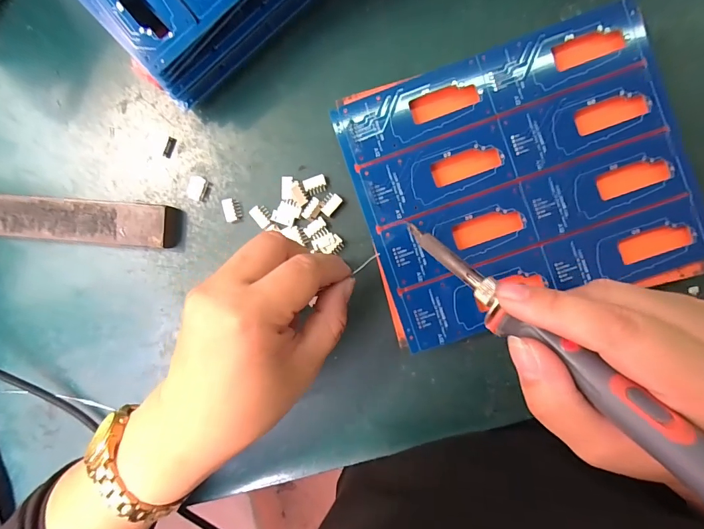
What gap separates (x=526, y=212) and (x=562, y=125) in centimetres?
5.5

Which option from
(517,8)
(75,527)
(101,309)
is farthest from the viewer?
(101,309)

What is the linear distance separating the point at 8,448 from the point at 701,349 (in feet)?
1.43

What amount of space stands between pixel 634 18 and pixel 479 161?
0.388 feet

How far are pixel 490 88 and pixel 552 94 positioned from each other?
3.7 centimetres

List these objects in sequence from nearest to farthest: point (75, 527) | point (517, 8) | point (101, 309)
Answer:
point (75, 527) → point (517, 8) → point (101, 309)

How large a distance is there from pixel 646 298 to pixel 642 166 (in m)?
0.12

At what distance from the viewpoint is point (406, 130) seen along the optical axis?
0.23 metres

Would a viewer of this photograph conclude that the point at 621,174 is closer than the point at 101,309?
Yes

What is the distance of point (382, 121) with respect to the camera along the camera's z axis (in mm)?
236

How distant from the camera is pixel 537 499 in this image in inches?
8.42

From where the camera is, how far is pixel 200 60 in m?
0.23

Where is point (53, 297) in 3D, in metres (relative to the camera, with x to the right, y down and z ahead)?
(-0.223, 0.025, 0.287)

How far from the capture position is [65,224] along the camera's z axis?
268 mm

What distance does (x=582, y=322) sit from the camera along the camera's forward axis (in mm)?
141

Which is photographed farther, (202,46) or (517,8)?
(517,8)

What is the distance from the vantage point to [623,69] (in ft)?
0.74

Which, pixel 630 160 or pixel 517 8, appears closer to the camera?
pixel 630 160

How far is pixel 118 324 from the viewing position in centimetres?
28.4

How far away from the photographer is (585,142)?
0.749 ft

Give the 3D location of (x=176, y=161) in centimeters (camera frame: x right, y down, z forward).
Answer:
(-12.4, -7.3, 27.3)

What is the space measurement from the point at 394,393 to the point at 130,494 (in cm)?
16.0

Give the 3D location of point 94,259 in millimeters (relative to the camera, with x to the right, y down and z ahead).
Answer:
(-190, -4, 284)
